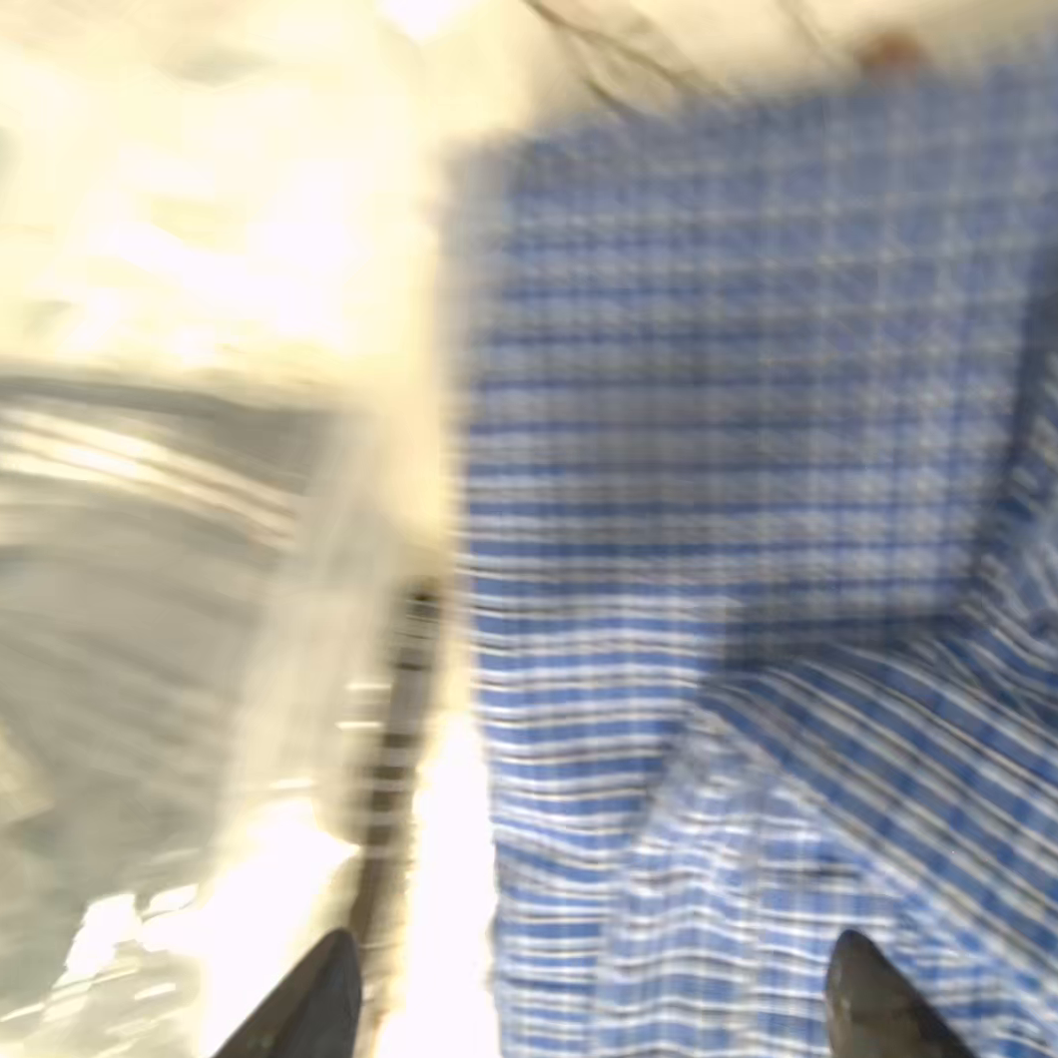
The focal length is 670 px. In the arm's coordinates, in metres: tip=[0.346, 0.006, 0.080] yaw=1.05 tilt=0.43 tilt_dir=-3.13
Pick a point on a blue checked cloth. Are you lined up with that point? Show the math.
Blue checked cloth: at (1025, 438)
Where the gripper would land: (657, 842)
Offset right in the image: about 0.063 m
Offset up in the image: about 0.074 m
Image right, in the arm's axes = (cos(yaw), sin(yaw)) = (cos(1.05), sin(1.05)) = (0.498, 0.867)
Image up, in the arm's axes = (-sin(yaw), cos(yaw)) = (-0.867, 0.498)
Move = offset right * image right + offset up * image up = 0.063 * (0.498, 0.867) + 0.074 * (-0.867, 0.498) = (-0.033, 0.091) m
Goal = tip + move = (0.346, 0.006) + (-0.033, 0.091) = (0.313, 0.097) m
Distance to move = sqrt((-0.033)^2 + 0.091^2) = 0.097 m
Lined up (within 0.02 m)? 0.097 >= 0.02, so no
